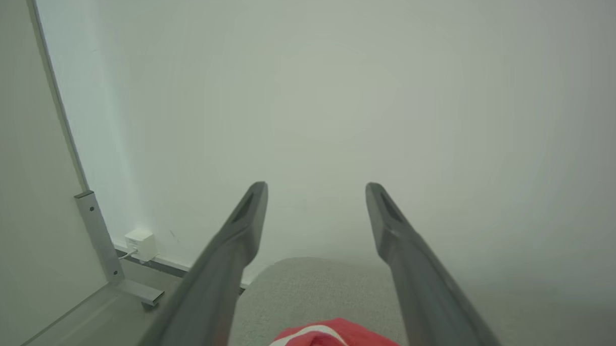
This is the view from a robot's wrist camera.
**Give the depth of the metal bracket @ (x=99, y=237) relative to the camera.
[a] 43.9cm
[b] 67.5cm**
b

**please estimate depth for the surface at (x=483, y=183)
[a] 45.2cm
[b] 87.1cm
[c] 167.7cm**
a

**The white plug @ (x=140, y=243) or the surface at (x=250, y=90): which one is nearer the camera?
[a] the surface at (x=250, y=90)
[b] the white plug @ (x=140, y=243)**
a

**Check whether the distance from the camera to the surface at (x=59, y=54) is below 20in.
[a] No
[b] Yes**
a

